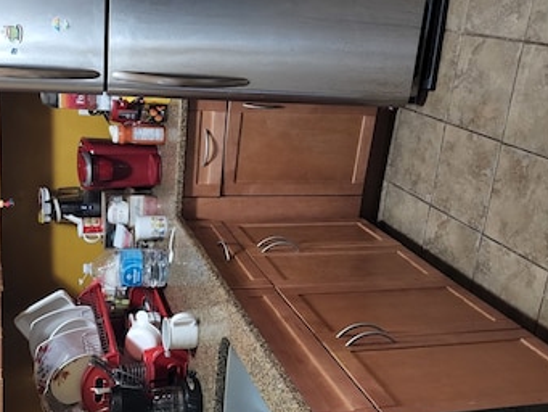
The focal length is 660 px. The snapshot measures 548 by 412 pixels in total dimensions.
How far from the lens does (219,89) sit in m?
1.42

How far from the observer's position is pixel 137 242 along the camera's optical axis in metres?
1.77

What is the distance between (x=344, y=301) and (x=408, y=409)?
0.34m

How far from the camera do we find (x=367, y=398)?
99 centimetres

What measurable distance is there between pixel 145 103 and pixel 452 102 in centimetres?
75

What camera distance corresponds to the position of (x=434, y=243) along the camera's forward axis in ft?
5.16

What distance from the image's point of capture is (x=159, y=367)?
4.92 feet

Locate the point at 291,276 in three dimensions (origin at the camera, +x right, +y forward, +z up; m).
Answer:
(0.04, 1.38, -0.15)

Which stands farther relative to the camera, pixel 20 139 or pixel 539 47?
pixel 20 139

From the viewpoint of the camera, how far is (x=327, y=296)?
1.31 m

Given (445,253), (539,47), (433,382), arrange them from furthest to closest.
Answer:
(445,253) → (539,47) → (433,382)

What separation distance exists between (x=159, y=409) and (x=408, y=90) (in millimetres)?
912

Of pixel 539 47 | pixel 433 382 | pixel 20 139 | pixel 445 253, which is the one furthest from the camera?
pixel 20 139

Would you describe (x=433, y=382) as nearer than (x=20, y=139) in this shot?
Yes

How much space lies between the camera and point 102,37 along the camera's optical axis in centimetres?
132

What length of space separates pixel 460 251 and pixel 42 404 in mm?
1087

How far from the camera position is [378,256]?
1549mm

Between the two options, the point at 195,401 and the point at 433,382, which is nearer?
the point at 433,382

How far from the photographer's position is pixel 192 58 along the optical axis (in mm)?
1382

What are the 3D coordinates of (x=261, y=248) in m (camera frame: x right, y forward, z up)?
(-0.03, 1.50, -0.10)

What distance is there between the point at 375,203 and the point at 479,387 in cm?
80

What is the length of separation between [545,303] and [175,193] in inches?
33.2

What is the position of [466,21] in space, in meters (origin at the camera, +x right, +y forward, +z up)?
(0.42, 1.49, 0.40)
